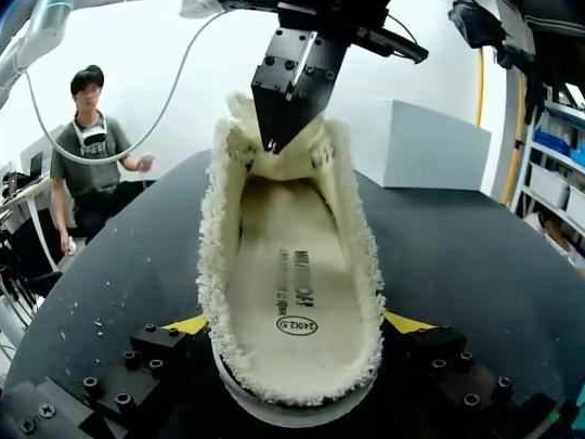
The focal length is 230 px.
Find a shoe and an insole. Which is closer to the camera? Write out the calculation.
Shoe: at (290, 285), depth ≈ 12.1 cm
Insole: at (297, 326), depth ≈ 9.7 cm
Comparison: 9.7 < 12.1
Closer: insole
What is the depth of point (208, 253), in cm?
8.8
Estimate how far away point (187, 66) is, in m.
0.977
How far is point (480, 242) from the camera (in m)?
0.210
